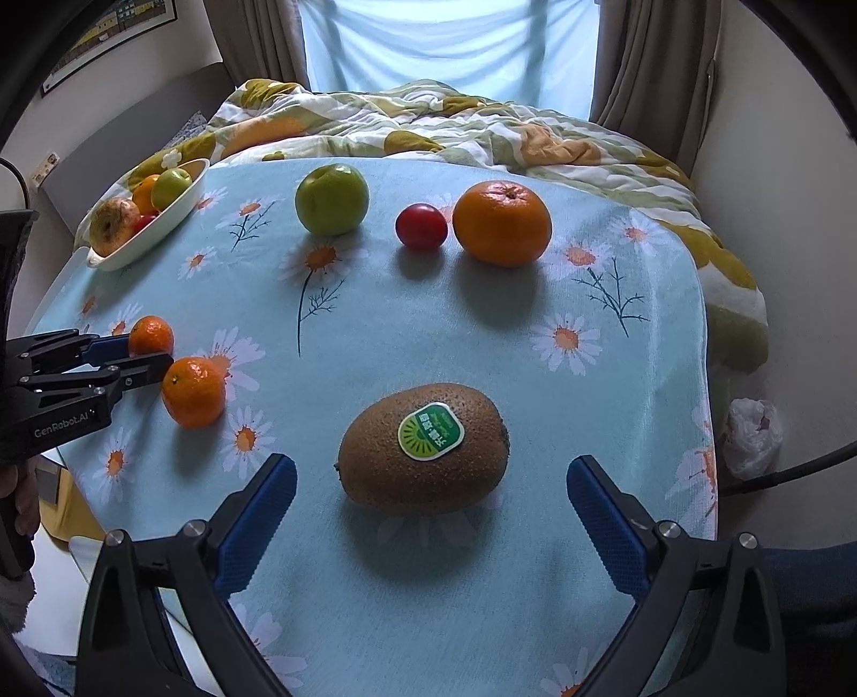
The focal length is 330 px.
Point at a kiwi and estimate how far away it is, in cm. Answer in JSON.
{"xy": [423, 451], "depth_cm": 10.4}
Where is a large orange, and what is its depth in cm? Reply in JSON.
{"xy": [502, 223], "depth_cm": 16.1}
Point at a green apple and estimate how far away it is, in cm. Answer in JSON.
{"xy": [332, 200], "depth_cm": 18.3}
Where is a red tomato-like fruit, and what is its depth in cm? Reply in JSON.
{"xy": [422, 225], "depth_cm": 18.6}
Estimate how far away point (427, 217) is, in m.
0.186
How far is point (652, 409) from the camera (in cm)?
13.9
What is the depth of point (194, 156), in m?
0.651
